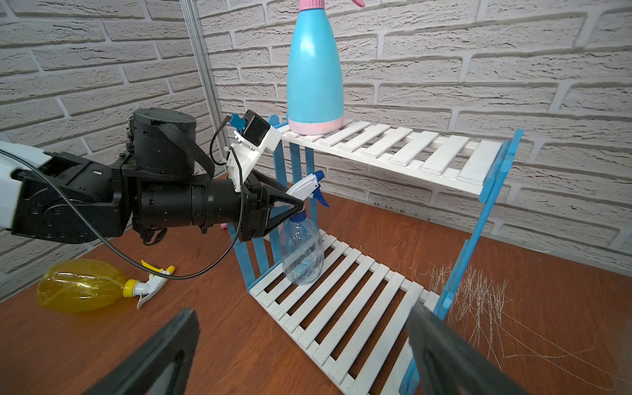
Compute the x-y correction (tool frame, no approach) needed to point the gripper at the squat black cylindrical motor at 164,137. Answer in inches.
Left by 5.6 inches; up by 1.4 inches.
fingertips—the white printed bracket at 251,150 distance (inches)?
About 8.9 inches.
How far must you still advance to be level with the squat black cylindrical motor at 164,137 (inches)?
About 6.2 inches.
